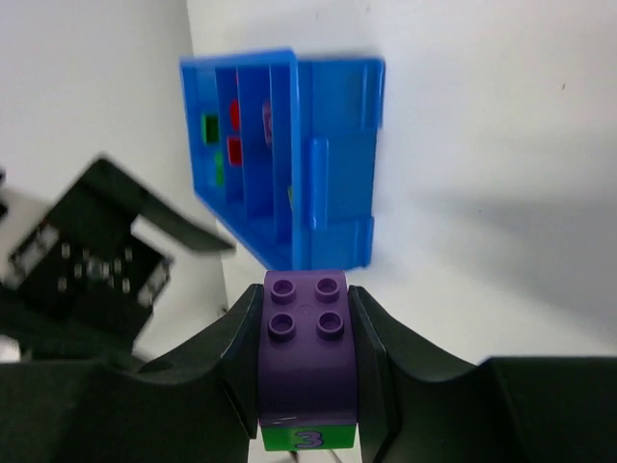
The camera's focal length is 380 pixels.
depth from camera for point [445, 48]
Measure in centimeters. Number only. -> 25.0
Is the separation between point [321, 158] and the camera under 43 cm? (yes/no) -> yes
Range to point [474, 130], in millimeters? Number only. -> 244
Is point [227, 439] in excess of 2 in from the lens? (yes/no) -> yes
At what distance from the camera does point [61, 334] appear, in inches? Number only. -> 9.2
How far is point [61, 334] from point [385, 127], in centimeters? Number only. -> 27.6
